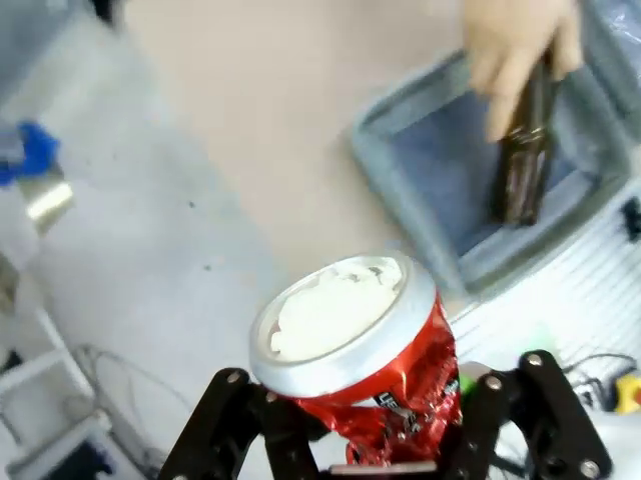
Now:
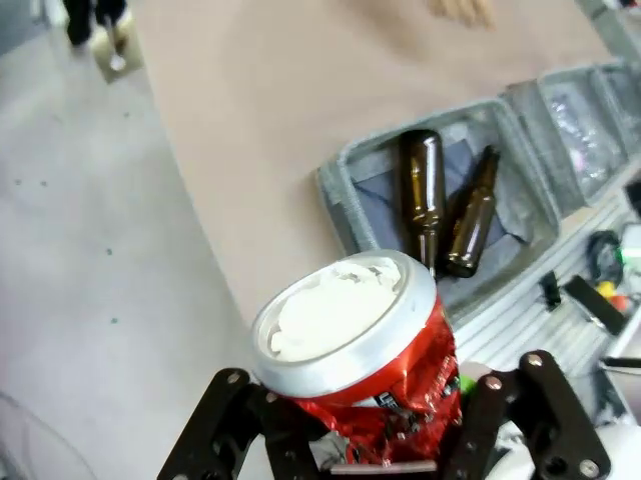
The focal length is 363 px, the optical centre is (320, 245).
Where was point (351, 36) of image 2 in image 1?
out of view
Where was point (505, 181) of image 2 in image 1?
[567, 113]
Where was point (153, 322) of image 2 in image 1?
[244, 266]
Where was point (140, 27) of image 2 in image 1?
[144, 17]
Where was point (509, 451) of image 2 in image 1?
hidden
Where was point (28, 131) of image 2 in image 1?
[89, 112]
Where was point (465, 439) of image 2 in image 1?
on the gripper
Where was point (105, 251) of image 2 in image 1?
[188, 206]
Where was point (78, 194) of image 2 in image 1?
[152, 158]
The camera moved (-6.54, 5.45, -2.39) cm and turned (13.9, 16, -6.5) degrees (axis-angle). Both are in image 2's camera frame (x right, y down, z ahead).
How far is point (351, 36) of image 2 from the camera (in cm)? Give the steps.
Match in image 1: out of view, so can't triangulate
Depth ≈ 47.9 cm
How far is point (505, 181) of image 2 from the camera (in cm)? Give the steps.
Match in image 1: (567, 113)
Lens distortion: too large to triangulate
Depth ≈ 48.7 cm
